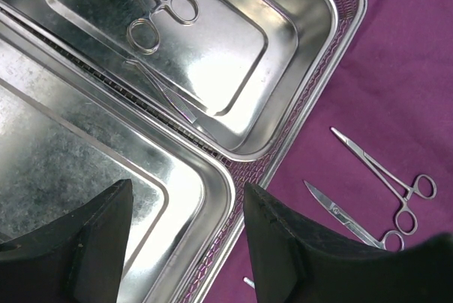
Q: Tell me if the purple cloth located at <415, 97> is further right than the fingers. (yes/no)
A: yes
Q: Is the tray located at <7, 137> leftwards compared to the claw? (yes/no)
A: yes
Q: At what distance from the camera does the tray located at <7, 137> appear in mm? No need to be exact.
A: 234 millimetres
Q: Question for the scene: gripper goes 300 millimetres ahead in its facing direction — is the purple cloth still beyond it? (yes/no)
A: no
